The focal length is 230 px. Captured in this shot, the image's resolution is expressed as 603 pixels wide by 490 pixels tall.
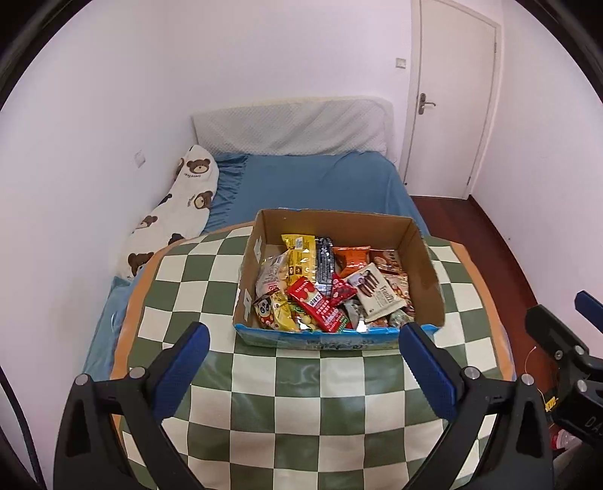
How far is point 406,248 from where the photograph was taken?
0.49 metres

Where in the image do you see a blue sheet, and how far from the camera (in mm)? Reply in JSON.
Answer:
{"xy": [320, 185], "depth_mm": 1399}

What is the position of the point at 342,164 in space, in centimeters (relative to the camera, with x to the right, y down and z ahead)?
(28.2, -66.3, 155.9)

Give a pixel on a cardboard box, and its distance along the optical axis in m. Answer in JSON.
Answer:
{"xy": [426, 256], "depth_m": 0.402}

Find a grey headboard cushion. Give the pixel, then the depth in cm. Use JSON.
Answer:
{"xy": [294, 128], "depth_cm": 155.0}

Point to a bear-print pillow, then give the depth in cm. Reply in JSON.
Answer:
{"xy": [177, 211], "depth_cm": 115.4}

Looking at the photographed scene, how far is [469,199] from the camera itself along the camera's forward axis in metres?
2.01

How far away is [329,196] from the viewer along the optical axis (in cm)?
131.8

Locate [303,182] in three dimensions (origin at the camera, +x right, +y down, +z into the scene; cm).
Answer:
(0.3, -47.1, 142.3)

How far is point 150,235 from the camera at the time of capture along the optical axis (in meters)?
0.99

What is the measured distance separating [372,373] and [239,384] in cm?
23.9

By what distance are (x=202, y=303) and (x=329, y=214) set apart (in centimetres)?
32.2

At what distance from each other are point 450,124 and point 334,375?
7.663 ft

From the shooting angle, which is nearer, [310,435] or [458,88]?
[310,435]

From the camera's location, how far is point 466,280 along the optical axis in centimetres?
47.5

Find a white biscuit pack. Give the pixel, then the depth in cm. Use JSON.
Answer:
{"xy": [377, 290], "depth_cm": 40.7}

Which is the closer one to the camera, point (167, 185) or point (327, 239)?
point (327, 239)

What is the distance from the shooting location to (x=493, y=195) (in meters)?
1.63

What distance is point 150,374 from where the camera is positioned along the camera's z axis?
69mm

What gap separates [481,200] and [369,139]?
138.3 centimetres

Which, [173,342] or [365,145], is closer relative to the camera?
[173,342]

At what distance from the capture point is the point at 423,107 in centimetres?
152.0
